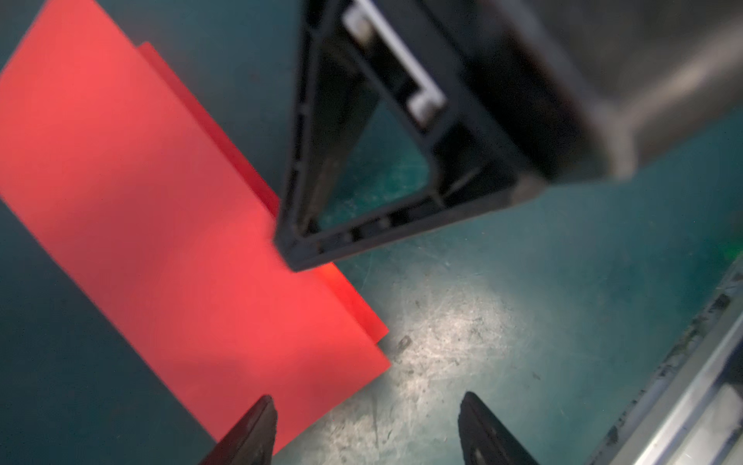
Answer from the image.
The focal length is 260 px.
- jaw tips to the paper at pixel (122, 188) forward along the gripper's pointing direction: 68 mm
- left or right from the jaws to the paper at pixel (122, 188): left
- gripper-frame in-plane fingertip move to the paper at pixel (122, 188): 119 mm left and 56 mm up
